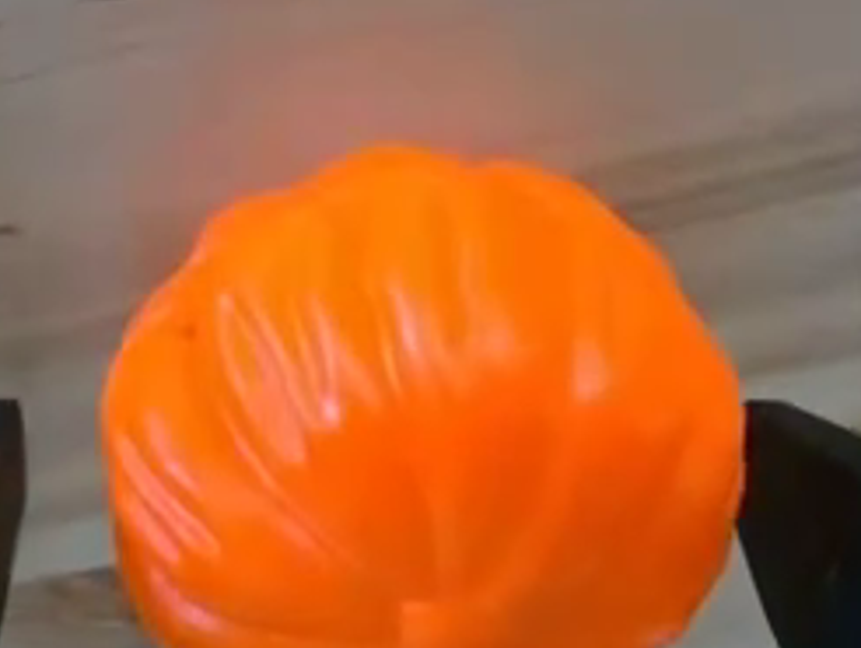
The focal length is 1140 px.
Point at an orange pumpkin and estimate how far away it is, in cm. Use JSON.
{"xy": [425, 404], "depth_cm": 7.6}
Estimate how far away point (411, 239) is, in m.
0.08
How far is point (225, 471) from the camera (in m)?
0.08
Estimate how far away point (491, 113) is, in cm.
10.0
